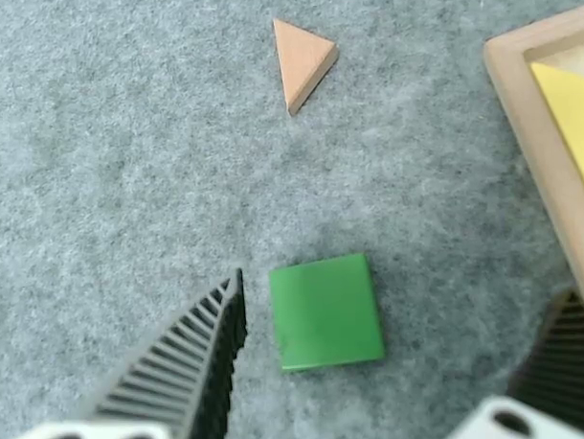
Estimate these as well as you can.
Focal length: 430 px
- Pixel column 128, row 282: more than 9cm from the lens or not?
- yes
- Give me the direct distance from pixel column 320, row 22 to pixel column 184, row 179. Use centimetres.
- 9.0cm
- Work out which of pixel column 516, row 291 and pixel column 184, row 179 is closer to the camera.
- pixel column 516, row 291
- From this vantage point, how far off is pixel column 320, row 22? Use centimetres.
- 19.0cm
